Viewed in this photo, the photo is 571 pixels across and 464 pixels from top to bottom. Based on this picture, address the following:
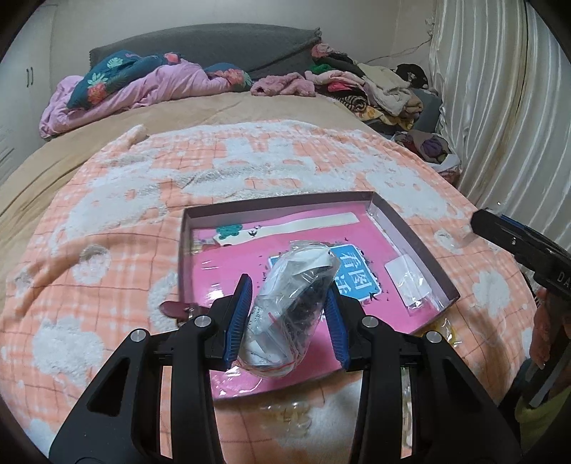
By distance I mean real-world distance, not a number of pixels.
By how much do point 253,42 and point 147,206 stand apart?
1.85 metres

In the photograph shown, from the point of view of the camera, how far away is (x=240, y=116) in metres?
0.76

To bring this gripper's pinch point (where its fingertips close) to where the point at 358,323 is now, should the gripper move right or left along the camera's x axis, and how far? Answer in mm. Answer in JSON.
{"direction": "right", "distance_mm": 28}

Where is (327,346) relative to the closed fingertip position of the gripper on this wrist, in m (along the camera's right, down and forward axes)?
(0.041, 0.077, 0.052)

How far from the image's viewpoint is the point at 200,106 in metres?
0.89

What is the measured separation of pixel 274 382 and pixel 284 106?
3.490 ft

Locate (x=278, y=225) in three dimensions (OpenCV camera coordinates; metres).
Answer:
(-0.009, -0.003, 0.310)

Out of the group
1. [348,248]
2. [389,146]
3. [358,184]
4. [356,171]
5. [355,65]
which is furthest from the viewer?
[355,65]

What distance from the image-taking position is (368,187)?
1.427 ft

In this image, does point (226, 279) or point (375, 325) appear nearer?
point (375, 325)

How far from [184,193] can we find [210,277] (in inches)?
7.10

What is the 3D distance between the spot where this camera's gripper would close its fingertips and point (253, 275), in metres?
0.12

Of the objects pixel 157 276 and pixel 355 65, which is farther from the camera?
pixel 355 65

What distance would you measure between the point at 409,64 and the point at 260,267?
2.28m

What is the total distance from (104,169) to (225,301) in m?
0.54

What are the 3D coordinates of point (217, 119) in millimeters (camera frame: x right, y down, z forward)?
(-245, -392, 708)

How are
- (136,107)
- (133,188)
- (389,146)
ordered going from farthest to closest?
(136,107)
(389,146)
(133,188)

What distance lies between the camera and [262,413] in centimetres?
12.9

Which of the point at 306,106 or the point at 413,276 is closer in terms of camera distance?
the point at 413,276

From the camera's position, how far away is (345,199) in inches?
13.49

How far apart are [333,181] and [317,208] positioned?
0.13m

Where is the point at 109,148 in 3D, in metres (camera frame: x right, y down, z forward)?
(-0.508, -0.229, 0.455)

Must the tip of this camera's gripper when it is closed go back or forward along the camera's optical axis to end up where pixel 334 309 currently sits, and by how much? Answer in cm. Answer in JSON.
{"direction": "back", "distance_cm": 4.4}

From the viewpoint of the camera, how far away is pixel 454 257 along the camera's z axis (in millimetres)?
297

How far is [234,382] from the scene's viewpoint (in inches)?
6.13

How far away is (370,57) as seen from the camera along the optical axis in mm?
1593

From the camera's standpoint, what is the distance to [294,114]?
0.84 metres
